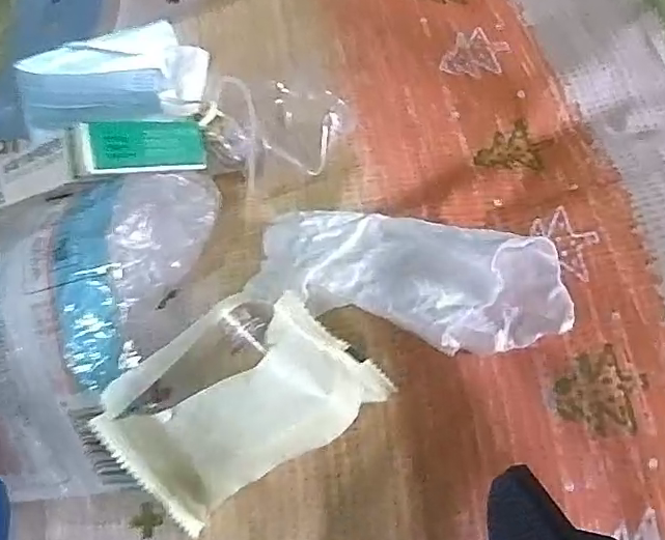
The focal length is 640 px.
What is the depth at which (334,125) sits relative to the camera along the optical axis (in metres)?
0.349

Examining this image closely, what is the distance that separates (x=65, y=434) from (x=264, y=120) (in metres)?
0.204

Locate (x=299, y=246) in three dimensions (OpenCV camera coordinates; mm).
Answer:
(-15, -11, 292)

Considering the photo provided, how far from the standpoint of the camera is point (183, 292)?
32.0 cm

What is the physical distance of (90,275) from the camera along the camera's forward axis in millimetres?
236

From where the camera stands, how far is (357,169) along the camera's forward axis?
332 millimetres

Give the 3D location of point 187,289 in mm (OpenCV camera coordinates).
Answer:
(-74, 10, 320)

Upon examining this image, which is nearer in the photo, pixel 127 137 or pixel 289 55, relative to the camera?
pixel 127 137

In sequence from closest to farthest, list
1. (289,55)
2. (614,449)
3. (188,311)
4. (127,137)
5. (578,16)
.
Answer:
(614,449)
(127,137)
(188,311)
(578,16)
(289,55)

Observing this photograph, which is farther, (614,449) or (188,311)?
(188,311)

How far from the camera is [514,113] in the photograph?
0.325 m

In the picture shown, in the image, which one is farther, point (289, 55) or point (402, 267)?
point (289, 55)

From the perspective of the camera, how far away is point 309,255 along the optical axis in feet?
0.931

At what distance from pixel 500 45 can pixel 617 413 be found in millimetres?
224

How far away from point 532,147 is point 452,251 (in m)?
0.092

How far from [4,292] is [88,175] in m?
0.062

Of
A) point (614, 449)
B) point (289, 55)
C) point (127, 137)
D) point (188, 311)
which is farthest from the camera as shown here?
point (289, 55)

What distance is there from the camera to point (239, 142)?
340 millimetres

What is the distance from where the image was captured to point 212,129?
34.0cm

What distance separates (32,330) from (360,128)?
7.97 inches

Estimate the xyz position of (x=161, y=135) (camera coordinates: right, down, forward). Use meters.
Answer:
(-0.080, -0.065, 0.292)

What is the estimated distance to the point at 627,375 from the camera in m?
0.235

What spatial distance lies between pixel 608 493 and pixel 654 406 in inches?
1.57
